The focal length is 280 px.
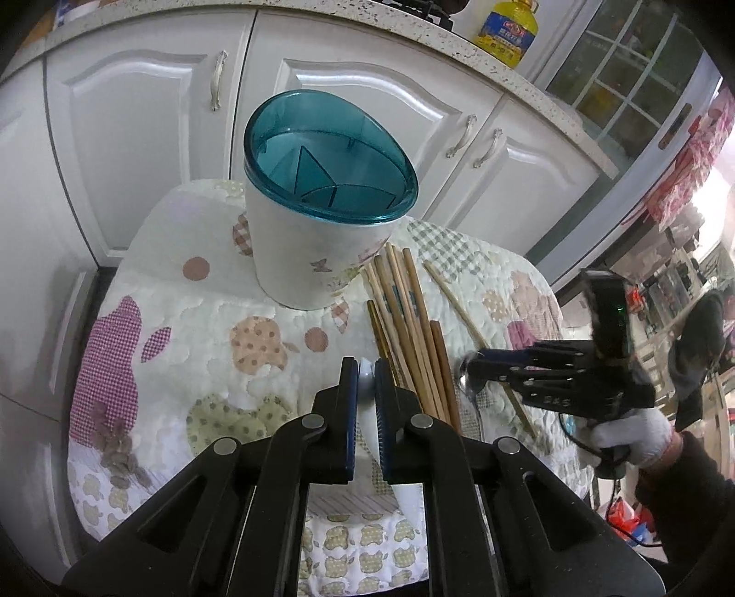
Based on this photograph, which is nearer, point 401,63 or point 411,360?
point 411,360

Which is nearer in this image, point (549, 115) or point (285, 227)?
point (285, 227)

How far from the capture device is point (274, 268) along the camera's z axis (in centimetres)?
19.2

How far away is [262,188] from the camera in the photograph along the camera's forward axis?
13.6cm

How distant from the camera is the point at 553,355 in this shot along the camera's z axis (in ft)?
0.747

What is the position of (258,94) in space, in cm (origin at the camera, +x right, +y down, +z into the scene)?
(-16.8, -33.1, 34.3)

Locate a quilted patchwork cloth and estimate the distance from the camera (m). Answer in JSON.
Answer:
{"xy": [193, 321], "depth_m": 0.195}

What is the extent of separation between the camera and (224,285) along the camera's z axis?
22.2 centimetres

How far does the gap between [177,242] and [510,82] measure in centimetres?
55.0

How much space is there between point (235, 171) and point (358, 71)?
0.293m

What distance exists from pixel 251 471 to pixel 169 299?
0.197m

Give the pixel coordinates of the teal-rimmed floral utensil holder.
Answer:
[321,206]

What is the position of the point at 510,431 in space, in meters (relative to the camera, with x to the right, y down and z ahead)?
(0.148, 0.133, 0.236)

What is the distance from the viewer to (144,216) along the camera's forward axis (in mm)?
487

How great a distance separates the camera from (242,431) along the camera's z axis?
166 millimetres

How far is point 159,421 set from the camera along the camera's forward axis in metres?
0.146

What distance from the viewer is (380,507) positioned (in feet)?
0.545

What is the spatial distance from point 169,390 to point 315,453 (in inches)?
6.23

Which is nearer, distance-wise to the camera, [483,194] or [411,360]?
[411,360]
